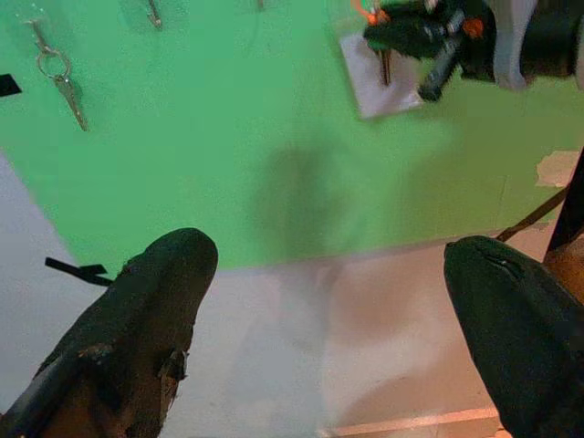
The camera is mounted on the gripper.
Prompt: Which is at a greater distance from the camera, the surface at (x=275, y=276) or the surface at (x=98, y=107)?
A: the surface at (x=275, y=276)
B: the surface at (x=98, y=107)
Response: A: the surface at (x=275, y=276)

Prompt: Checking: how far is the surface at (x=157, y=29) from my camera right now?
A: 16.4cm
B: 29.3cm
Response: B: 29.3cm

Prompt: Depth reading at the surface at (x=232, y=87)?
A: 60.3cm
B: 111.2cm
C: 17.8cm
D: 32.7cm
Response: D: 32.7cm

